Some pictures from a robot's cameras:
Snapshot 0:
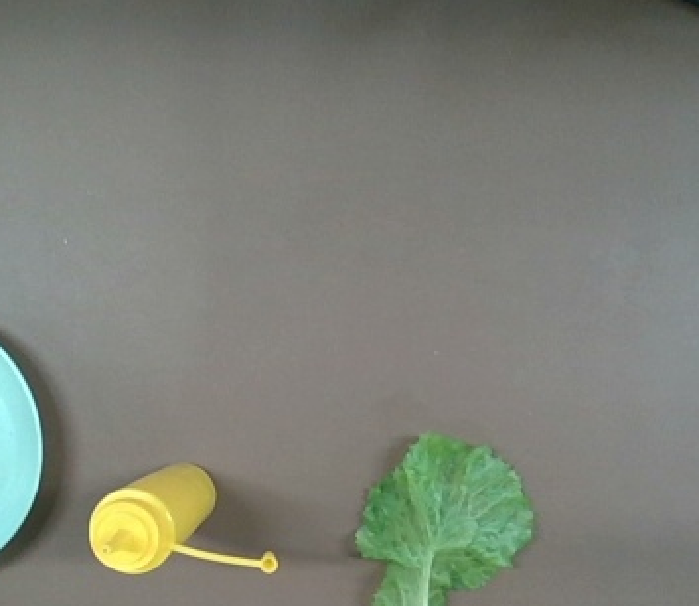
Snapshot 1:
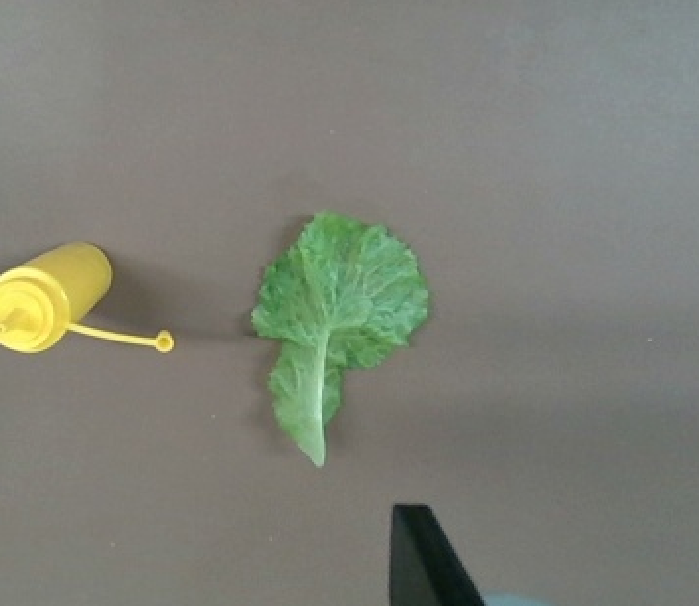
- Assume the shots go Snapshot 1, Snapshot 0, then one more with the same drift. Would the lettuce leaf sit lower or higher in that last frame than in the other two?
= lower
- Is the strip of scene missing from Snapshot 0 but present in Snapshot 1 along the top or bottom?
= bottom
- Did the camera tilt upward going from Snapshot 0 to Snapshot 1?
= no
